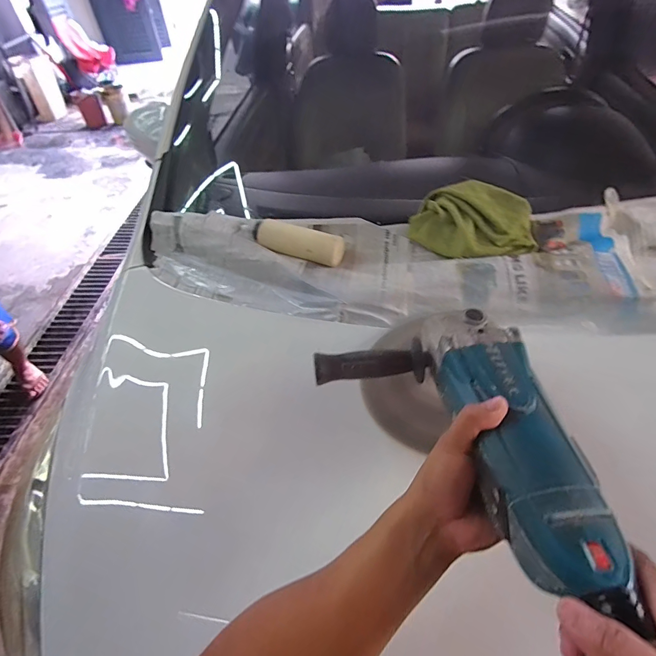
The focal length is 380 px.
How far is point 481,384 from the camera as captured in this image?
0.351 meters

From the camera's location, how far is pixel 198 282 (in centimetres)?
71.0

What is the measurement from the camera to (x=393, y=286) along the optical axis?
0.596 m

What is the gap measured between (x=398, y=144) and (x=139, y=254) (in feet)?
4.686

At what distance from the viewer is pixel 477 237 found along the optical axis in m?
0.613

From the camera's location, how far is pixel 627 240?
0.611 metres

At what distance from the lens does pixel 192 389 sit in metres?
0.665

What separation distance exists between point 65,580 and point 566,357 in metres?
0.790

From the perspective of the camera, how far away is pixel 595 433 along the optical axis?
1.602 ft

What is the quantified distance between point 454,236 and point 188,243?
0.511 m

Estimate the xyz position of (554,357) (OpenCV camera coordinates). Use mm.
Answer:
(325, 43, 542)

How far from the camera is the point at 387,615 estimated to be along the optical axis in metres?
0.305

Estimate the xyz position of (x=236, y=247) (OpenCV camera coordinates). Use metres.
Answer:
(-0.166, -0.147, 0.688)

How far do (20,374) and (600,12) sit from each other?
10.349 feet

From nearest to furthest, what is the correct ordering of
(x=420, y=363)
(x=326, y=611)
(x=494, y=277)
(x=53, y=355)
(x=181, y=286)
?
(x=326, y=611) → (x=420, y=363) → (x=494, y=277) → (x=181, y=286) → (x=53, y=355)

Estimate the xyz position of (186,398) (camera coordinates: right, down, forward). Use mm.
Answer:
(-255, 126, 677)

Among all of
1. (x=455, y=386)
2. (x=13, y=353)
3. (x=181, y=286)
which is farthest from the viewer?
(x=13, y=353)

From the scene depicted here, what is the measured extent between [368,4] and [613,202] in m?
1.717

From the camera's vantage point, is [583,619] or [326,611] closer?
[583,619]

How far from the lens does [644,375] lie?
52.0cm

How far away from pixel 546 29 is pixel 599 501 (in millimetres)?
2098

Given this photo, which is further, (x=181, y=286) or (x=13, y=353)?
(x=13, y=353)
